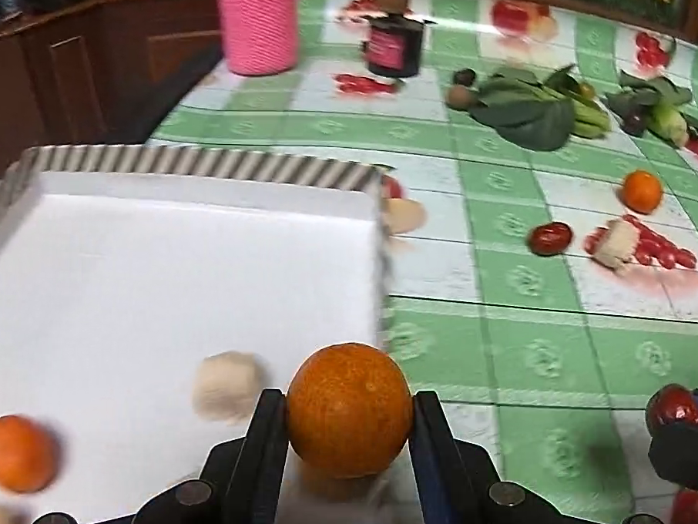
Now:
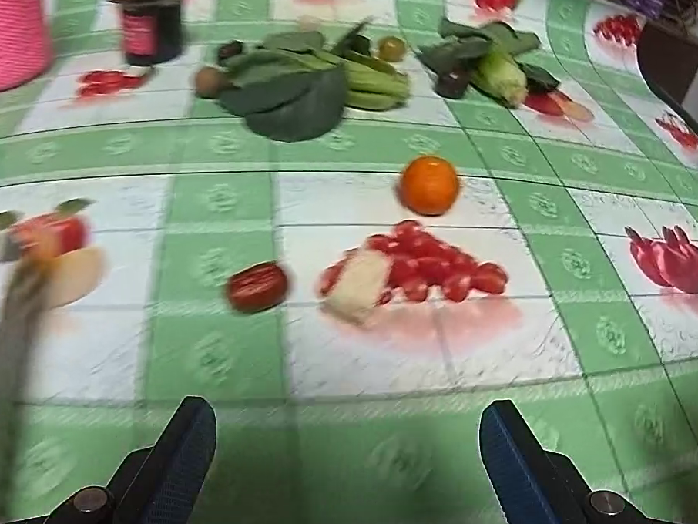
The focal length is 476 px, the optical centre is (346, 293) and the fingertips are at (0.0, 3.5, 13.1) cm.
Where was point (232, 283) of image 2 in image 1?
[535, 233]
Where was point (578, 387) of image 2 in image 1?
out of view
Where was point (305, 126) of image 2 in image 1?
[544, 141]
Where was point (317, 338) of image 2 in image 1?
[591, 277]
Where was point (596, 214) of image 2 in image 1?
out of view
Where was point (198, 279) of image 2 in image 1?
[501, 230]
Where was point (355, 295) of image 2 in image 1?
[620, 251]
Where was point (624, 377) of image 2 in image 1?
out of view
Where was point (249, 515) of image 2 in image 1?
[571, 379]
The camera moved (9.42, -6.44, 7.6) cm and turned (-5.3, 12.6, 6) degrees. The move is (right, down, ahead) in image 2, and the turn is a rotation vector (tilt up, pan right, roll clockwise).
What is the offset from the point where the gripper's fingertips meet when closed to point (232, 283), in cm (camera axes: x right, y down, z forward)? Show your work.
Same point in image 1: (535, 233)
Lens distortion: too large to triangulate
Depth by eye ≈ 19.5 cm
Right of the camera = (x - centre x) × depth / focal length = (232 - 346) × 19.5 / 476 = -4.7 cm
Down from the camera = (y - centre y) × depth / focal length = (283 - 293) × 19.5 / 476 = -0.4 cm
From the fingertips = (right, down, depth) - fingertips = (-4.7, -0.4, 19.5) - (0.0, 3.5, 13.1) = (-4.7, -3.9, 6.4) cm
Between the fingers? no
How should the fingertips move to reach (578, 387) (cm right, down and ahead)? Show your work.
Same point in image 1: out of view, so can't triangulate
Depth by eye ≈ 19.9 cm
Right of the camera ≈ 10.8 cm
Down from the camera ≈ 4.3 cm
From the fingertips = (right, down, depth) - fingertips = (10.8, 4.3, 19.9) - (0.0, 3.5, 13.1) = (10.8, 0.8, 6.8) cm
Between the fingers? no
